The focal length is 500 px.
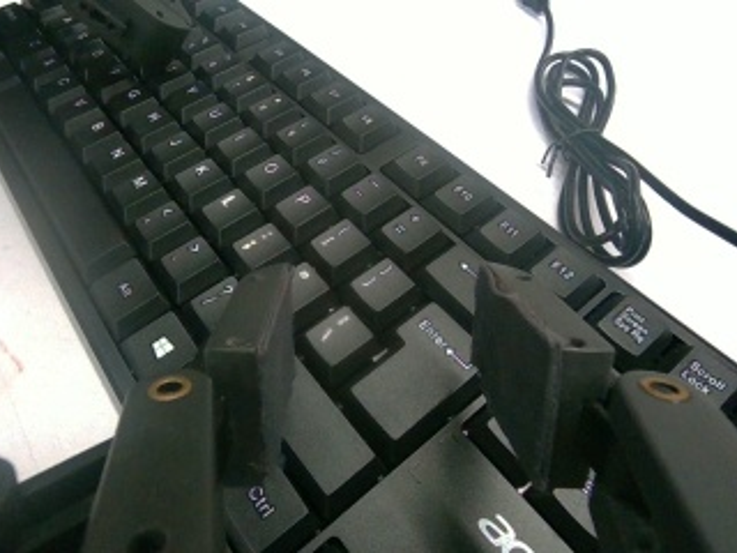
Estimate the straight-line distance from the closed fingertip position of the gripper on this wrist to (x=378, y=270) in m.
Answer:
0.03

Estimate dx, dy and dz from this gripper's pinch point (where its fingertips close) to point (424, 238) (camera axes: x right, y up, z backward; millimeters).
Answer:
(14, 17, -35)

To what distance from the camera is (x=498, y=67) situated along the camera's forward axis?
9.45 inches

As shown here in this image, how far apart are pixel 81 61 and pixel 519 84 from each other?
0.19m

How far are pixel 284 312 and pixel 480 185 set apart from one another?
0.312ft

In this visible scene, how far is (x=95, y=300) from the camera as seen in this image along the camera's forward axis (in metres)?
0.14

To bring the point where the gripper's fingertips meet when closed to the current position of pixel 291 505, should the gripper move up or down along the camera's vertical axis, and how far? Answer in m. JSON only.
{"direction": "down", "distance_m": 0.044}

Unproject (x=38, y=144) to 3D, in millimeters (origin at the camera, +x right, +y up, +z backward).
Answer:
(-123, 49, -178)

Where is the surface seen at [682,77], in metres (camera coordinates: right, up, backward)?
(0.146, 0.093, -0.239)

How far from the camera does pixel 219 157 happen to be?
0.566ft

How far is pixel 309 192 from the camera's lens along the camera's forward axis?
159mm

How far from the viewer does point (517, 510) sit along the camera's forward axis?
0.365 ft

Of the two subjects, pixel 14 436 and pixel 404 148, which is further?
pixel 404 148

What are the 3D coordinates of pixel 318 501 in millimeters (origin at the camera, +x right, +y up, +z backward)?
(-11, -50, -111)

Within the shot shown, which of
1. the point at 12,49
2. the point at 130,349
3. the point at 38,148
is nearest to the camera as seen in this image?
the point at 130,349

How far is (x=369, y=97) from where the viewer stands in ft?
0.63

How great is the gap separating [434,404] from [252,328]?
0.06m

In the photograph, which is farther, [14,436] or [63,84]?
[63,84]

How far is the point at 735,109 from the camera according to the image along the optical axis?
226 millimetres

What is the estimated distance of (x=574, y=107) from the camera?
22.1 cm

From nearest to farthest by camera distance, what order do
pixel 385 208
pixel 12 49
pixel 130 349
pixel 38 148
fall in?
pixel 130 349
pixel 385 208
pixel 38 148
pixel 12 49

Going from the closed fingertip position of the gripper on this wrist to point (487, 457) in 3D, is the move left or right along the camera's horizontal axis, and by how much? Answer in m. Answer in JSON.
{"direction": "right", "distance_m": 0.025}

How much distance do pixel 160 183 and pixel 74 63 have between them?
0.09m

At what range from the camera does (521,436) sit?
0.08m

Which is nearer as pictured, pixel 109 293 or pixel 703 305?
pixel 109 293

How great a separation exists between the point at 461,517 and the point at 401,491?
14mm

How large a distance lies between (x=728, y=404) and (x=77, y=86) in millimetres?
241
